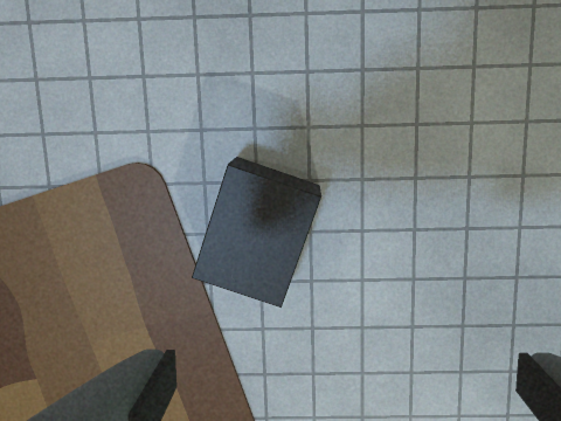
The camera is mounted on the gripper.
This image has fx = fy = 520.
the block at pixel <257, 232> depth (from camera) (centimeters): 21
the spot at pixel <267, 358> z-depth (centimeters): 25
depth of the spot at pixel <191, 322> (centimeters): 24
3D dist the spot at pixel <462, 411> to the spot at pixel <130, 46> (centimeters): 22
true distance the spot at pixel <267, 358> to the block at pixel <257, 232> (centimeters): 7
